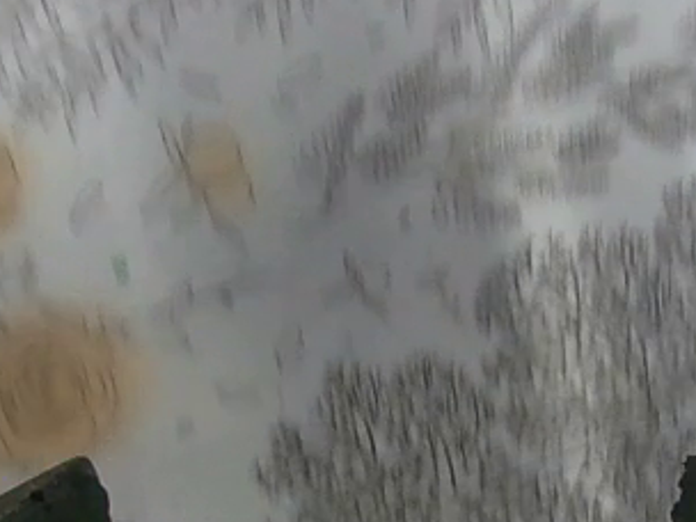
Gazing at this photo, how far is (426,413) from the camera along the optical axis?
0.589ft

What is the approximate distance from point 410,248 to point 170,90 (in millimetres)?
53

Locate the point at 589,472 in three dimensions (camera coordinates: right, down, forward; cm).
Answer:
(4.5, 3.9, 17.8)

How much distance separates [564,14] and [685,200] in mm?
42

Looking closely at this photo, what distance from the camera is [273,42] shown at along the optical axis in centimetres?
18.9

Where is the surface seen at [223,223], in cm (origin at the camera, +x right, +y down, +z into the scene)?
(-2.2, -0.7, 18.4)

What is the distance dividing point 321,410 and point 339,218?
3.5 cm

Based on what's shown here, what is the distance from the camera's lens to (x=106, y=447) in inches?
6.98

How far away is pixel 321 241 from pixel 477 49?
0.05m

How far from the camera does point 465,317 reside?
0.598 feet

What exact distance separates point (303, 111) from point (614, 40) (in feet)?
0.20

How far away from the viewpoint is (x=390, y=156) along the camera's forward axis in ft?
0.61

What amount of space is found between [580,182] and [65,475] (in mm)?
106

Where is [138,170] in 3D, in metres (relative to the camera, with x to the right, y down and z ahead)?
(-0.038, -0.016, 0.185)

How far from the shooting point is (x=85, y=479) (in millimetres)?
142

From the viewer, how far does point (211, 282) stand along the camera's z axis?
182mm

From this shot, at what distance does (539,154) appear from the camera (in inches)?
7.37

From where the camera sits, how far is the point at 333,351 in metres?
0.18
